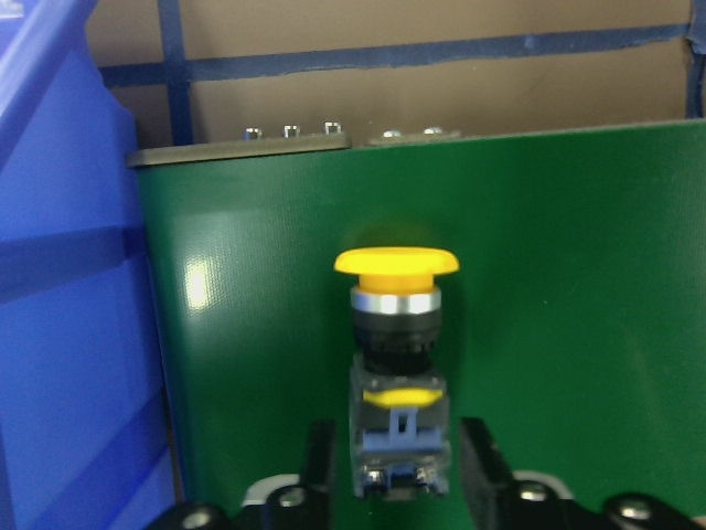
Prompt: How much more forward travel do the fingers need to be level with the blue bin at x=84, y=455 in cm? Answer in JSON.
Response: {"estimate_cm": 0.7}

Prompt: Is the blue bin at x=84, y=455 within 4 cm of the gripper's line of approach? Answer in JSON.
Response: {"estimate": false}

